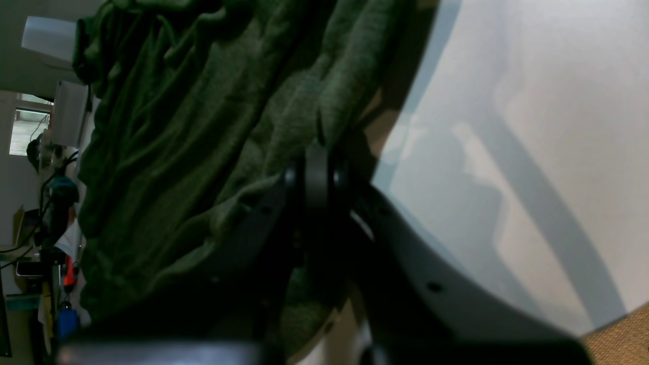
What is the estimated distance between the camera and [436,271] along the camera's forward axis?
0.198ft

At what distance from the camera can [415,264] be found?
6.2 centimetres

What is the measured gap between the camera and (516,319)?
48 mm

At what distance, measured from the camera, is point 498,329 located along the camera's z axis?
0.046 metres
